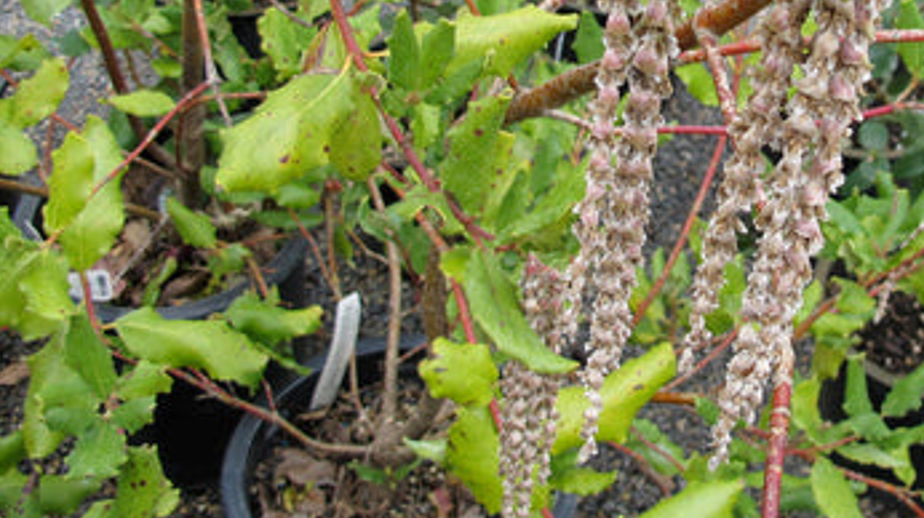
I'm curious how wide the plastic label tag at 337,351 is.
15 mm.
